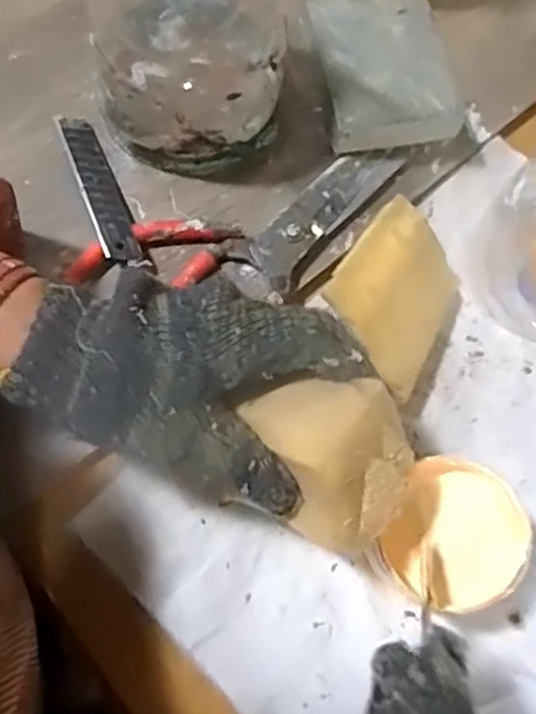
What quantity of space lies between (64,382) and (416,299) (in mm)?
180

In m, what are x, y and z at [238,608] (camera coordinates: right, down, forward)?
(-0.015, 0.119, 0.364)

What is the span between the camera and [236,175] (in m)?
0.407

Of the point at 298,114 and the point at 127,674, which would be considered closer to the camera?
the point at 127,674

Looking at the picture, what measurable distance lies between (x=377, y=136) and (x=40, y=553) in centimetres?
27.1

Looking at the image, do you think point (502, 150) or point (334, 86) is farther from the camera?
point (502, 150)

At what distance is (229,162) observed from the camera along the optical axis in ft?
1.313

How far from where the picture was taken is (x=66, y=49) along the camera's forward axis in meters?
0.408

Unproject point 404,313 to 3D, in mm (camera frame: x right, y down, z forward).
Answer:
(66, -22, 360)

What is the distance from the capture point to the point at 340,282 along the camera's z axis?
0.346m

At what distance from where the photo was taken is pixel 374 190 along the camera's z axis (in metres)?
0.401

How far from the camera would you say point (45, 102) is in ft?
1.329

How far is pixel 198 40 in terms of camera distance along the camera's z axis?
309 millimetres

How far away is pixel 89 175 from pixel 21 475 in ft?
0.523

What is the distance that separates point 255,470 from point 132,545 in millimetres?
110

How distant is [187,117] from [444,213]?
0.159 meters

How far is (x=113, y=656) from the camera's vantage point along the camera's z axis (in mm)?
363

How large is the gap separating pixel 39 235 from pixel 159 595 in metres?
0.194

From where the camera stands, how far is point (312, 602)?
1.194 feet

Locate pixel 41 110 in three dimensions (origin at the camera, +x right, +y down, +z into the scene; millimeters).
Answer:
(-127, -139, 404)
